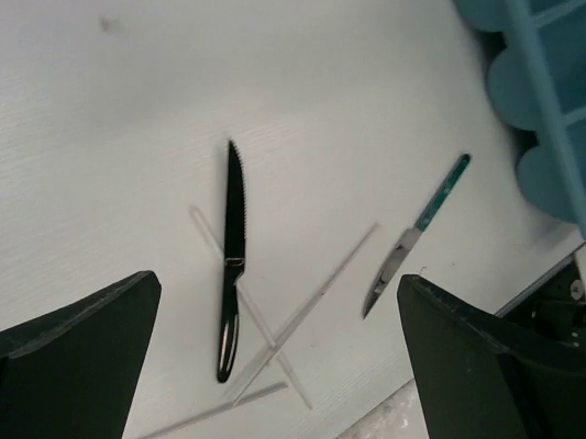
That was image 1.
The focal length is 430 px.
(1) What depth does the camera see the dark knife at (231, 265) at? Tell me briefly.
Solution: 37.8 centimetres or so.
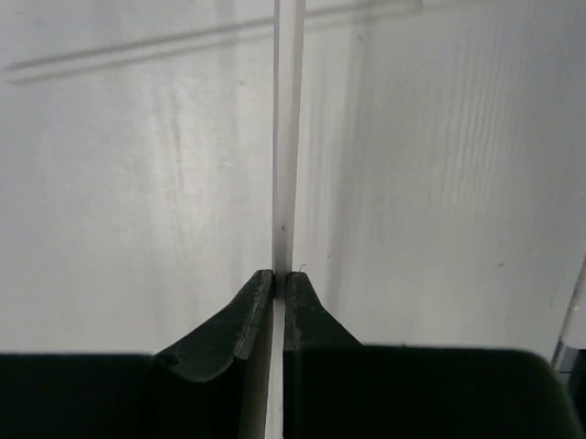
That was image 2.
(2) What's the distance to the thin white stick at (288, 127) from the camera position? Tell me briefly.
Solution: Estimated at 20.2 centimetres.
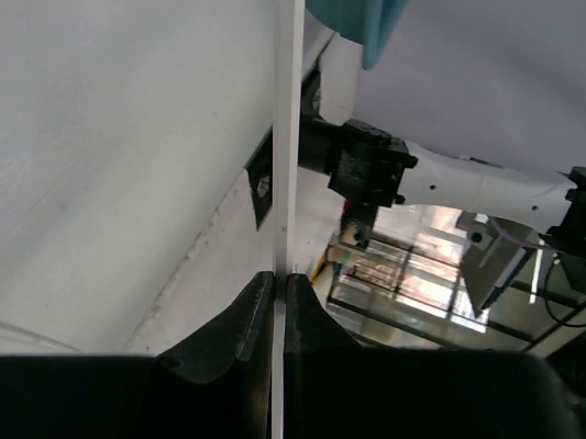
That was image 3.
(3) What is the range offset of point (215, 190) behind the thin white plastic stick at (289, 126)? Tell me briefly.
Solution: About 27.3 centimetres further away.
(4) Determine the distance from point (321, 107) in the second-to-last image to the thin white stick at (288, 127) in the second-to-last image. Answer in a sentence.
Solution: That's roughly 1.8 centimetres.
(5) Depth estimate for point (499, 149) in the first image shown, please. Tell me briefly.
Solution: Depth: 54.1 centimetres.
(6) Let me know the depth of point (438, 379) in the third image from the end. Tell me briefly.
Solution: Estimated at 11.1 centimetres.
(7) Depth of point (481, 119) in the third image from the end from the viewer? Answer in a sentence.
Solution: It's about 52.6 centimetres away.
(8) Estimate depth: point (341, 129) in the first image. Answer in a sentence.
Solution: It's roughly 43.7 centimetres from the lens.
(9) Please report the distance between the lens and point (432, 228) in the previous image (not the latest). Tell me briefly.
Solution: 21.6 centimetres.
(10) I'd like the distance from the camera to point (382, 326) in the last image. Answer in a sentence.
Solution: It's roughly 446.4 centimetres from the lens.
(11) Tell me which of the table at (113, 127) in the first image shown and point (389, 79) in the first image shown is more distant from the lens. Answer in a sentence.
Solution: I think point (389, 79) in the first image shown.
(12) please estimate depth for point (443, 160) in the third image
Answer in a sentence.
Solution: The camera is 48.3 centimetres from point (443, 160) in the third image.
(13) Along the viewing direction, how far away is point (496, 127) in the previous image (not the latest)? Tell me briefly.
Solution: 19.6 centimetres from the camera.
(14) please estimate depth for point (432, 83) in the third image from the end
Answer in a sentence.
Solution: It's roughly 49.0 centimetres from the lens.
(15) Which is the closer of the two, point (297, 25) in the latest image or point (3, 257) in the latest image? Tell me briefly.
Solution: Point (297, 25) in the latest image, I think.
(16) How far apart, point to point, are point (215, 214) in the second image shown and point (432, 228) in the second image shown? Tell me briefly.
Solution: Somewhere around 11.1 centimetres.
